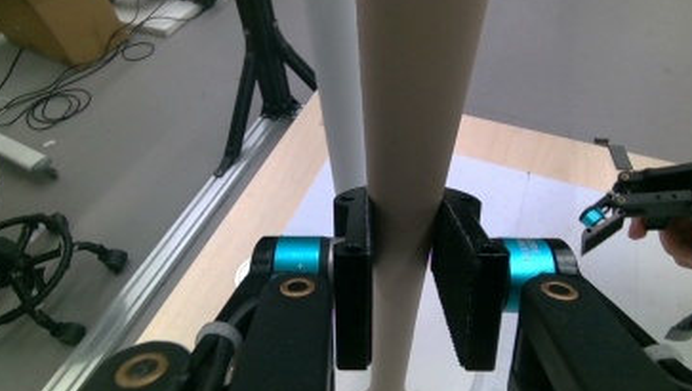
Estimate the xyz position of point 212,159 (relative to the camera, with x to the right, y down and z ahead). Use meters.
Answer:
(-0.464, -0.126, 1.462)

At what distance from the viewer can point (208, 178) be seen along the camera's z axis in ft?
4.624

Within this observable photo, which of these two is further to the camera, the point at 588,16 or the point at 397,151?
the point at 588,16

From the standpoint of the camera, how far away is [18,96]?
173.3 cm

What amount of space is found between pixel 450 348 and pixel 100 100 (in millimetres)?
1778

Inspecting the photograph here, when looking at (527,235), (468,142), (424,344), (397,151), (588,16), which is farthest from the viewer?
(588,16)

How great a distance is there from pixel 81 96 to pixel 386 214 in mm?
1988

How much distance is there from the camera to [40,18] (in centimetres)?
163.2

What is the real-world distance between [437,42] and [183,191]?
1423 mm

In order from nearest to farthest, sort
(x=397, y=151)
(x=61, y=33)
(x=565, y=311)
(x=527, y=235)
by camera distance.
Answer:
(x=565, y=311), (x=397, y=151), (x=527, y=235), (x=61, y=33)

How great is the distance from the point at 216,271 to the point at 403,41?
45.1cm

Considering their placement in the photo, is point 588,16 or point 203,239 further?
point 588,16

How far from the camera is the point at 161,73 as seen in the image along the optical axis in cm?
178.5

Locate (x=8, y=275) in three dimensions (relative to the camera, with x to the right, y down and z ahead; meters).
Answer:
(-0.840, 0.200, 1.054)

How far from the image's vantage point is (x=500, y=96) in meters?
1.616

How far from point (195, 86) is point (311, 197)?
1.399m

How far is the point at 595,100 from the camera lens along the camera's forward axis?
156.8cm

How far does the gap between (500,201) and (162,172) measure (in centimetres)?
124.4

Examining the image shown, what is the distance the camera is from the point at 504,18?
1.956 metres

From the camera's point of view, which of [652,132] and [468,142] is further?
[652,132]

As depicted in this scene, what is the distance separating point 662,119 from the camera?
1485mm

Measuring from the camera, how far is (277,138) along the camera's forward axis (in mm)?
1508

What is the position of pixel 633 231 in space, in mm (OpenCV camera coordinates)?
(226, 29, 314)
